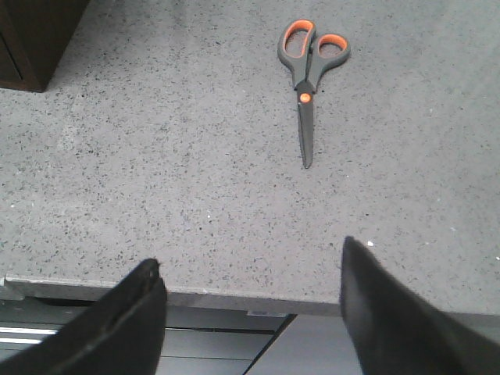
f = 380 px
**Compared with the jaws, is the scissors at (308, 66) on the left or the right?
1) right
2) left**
1)

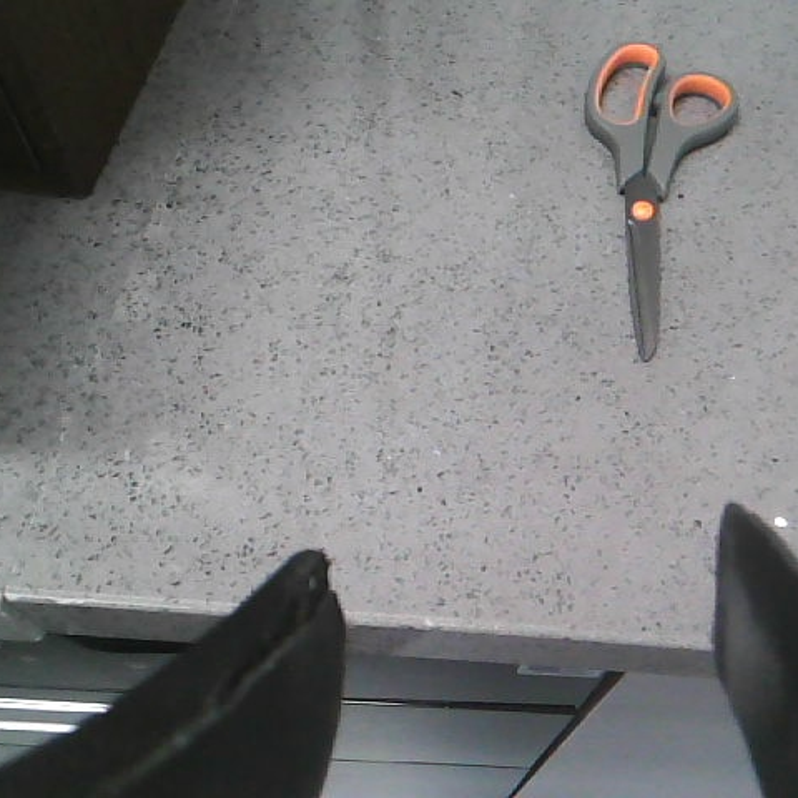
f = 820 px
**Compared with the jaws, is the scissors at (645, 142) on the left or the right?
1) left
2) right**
2)

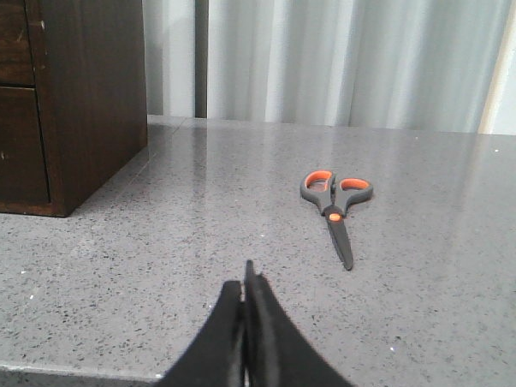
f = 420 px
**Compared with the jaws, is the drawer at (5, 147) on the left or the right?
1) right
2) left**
2)

